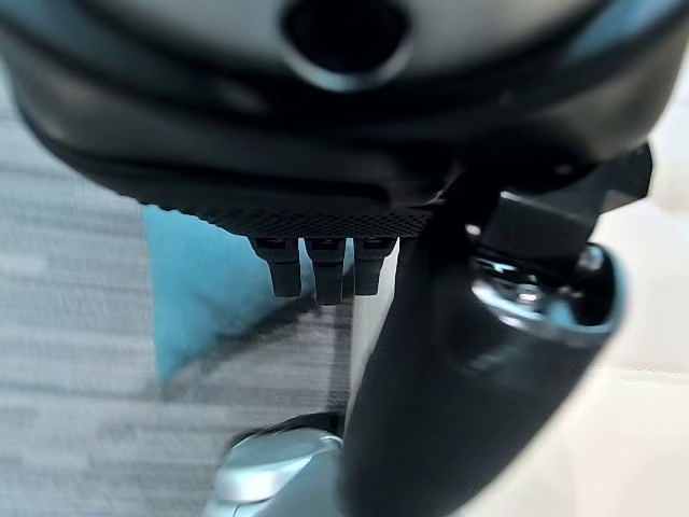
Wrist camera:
Q1. point column 128, row 343 further from lens than point column 380, row 352
A: Yes
B: No
A1. A

